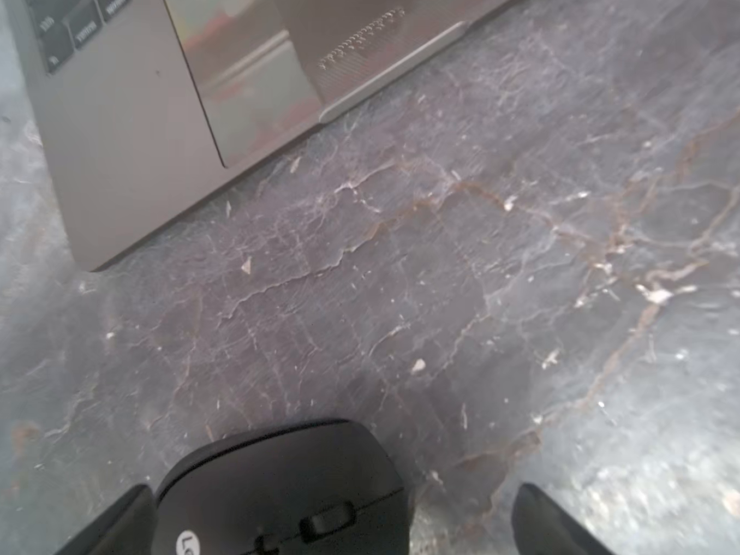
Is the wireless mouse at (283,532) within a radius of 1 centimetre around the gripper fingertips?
No
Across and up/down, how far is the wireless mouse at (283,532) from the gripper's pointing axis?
Left: 14 mm, then down: 21 mm
